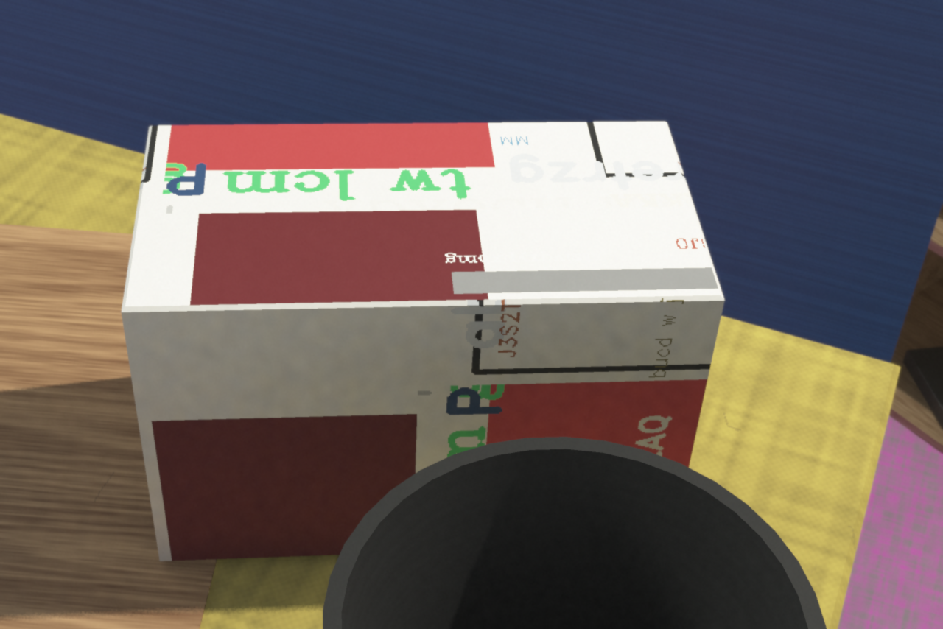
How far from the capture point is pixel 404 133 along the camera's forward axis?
1.102ft

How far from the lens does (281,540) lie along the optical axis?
1.103ft

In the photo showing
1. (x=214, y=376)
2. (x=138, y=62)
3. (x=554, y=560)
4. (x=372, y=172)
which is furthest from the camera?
(x=138, y=62)

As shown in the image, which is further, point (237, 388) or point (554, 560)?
point (237, 388)

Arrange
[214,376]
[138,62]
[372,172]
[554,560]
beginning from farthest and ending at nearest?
[138,62] → [372,172] → [214,376] → [554,560]

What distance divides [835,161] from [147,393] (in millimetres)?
490

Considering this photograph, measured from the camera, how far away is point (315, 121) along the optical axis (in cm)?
82.3

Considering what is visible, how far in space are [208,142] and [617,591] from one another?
139mm

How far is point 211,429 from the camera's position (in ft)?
1.017

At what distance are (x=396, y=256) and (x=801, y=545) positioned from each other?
0.421 feet

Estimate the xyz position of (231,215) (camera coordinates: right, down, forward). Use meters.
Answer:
(-0.052, -0.021, 0.310)

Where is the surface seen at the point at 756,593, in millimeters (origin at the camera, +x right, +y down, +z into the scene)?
(49, 48, 246)

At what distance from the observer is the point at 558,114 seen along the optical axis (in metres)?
0.758

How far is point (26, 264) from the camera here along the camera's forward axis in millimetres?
417

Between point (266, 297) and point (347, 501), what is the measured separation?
0.203 feet

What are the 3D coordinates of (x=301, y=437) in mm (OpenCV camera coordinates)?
(-37, 27, 314)

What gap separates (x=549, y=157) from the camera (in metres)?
0.331

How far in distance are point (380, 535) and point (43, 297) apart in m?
0.200

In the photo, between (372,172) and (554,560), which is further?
(372,172)

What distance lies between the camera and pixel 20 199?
0.441m

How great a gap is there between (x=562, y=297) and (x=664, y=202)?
0.135 feet

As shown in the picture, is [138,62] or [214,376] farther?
[138,62]

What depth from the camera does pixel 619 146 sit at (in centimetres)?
33.6
